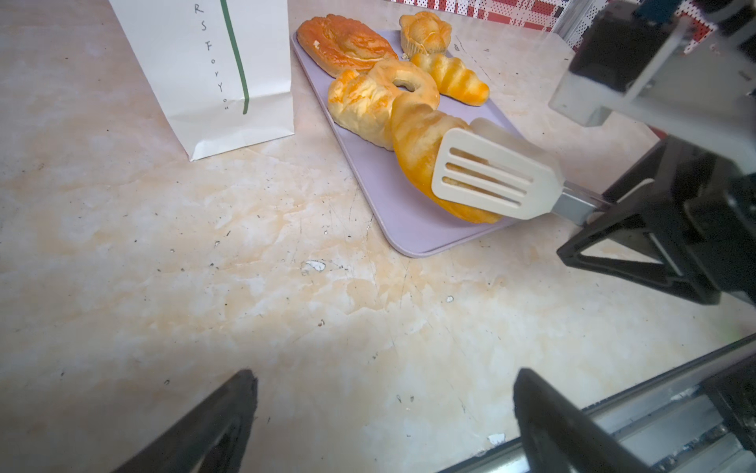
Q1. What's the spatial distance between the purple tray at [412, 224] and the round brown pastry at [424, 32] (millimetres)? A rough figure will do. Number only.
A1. 321

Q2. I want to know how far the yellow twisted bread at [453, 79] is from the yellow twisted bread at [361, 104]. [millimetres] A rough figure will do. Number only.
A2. 183

